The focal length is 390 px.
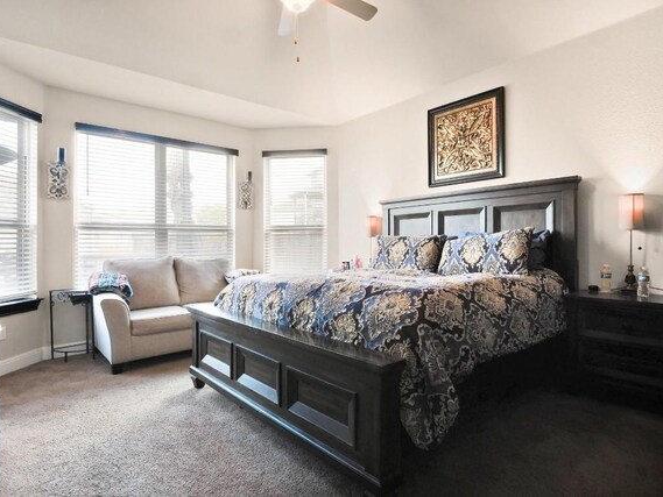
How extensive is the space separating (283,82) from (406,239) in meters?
2.23

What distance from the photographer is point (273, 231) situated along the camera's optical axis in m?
5.30

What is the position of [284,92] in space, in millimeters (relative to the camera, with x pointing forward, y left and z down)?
(4350, 517, -1751)

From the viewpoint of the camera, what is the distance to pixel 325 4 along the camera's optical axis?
356cm

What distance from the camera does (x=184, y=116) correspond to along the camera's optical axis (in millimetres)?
4755

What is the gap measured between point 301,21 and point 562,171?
2.70 metres

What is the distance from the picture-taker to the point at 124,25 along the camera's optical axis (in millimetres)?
3193

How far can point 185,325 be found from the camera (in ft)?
11.9

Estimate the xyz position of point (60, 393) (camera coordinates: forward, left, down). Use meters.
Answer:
(2.86, 1.95, 1.05)

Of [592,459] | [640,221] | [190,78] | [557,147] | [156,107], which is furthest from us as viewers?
[156,107]

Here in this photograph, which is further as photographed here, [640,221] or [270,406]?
[640,221]

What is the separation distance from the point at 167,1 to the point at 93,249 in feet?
8.28

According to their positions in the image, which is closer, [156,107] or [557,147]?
[557,147]

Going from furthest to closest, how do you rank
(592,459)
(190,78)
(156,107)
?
1. (156,107)
2. (190,78)
3. (592,459)

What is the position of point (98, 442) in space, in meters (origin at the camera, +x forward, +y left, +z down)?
(2.13, 1.25, 1.05)

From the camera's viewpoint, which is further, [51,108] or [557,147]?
[51,108]

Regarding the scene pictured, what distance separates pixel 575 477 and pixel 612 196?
6.95 feet

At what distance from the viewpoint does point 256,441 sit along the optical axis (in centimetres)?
209

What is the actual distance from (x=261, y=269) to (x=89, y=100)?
2.67 metres

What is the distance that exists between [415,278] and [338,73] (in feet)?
9.34

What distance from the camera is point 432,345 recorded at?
164 cm

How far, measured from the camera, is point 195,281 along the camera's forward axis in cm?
430

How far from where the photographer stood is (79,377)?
3207 millimetres
